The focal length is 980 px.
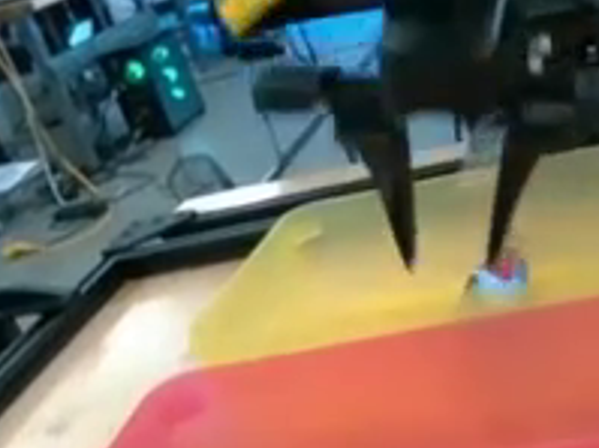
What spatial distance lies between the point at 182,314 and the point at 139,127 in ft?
14.212

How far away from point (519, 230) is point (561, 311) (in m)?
0.203

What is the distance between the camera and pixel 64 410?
2.151 ft

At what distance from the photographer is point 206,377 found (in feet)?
1.500

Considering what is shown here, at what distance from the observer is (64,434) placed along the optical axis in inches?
24.48

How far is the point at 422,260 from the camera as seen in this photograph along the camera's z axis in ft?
1.970

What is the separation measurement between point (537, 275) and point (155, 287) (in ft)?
1.196

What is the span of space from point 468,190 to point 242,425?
9.06 inches

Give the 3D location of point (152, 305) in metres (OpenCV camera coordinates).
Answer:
(-0.106, 0.063, 0.780)

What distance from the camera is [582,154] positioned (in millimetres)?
600

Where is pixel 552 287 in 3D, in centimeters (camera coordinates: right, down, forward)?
(13.9, 3.4, 52.8)

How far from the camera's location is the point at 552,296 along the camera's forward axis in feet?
1.705

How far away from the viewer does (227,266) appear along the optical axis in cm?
80.5

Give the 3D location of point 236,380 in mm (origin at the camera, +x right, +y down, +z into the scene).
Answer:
(-27, 71, 455)

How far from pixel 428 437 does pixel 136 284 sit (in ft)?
1.444

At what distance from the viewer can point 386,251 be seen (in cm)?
61.9

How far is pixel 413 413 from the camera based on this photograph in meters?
0.437
